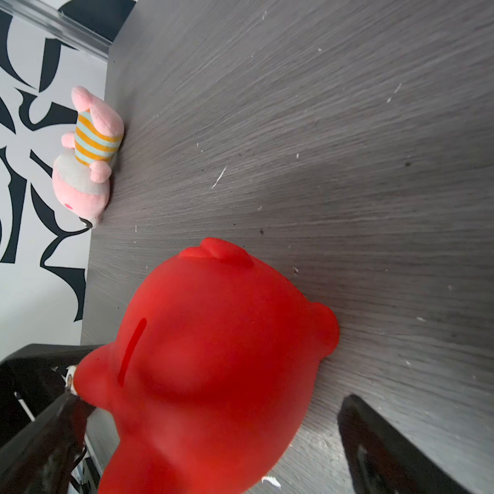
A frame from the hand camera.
- Depth of the piggy bank @ (201, 379) from the viewer?
- 10.2 cm.
- The piggy bank @ (201, 379) relative to the end effector axis, up/down, as seen from the wrist camera?
- 0.2 cm up.
